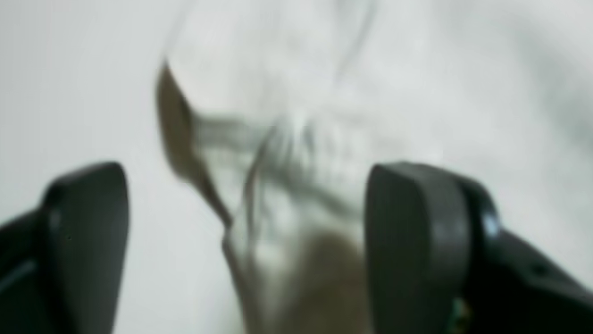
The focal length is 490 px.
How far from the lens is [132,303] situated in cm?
15.7

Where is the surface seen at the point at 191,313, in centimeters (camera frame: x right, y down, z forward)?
(-3.5, 4.9, 15.6)

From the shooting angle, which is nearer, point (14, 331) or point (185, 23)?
point (14, 331)

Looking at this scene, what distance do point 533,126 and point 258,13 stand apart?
0.10 metres

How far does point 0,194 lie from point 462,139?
16.2cm

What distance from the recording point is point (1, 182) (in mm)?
167

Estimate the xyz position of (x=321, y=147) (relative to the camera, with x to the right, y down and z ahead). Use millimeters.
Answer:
(7, -6, 159)

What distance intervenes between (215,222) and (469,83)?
0.10 m

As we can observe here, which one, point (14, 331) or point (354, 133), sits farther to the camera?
point (354, 133)

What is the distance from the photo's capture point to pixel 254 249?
6.15 inches

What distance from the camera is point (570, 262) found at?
0.521 ft

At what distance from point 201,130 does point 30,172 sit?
0.06 meters

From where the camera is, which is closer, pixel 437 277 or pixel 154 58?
pixel 437 277

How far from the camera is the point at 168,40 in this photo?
0.18 m

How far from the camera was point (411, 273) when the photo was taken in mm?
85

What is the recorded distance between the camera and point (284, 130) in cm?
16.2

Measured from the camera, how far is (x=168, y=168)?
0.17m

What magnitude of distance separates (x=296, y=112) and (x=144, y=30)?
0.216 feet

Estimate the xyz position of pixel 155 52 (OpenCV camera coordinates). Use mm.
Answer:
(-51, -41, 178)

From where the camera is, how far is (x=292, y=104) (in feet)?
0.55

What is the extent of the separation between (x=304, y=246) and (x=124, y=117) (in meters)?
0.08
